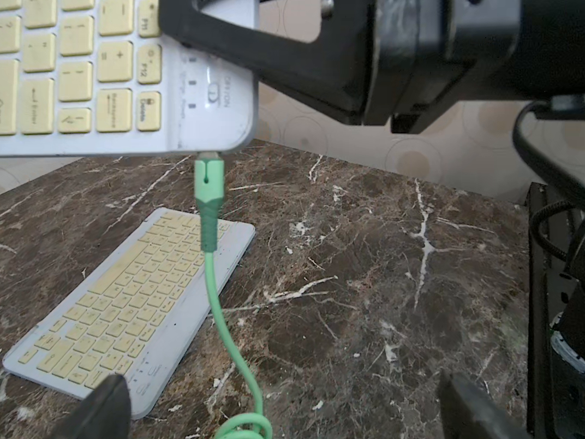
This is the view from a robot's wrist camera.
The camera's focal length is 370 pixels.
In the plane perpendicular to the gripper's axis, the tool must move to align with the green plug by 26 millimeters to the left and 34 millimeters up.
For the fingertips to be even with the green plug, the arm must advance 56 millimeters.
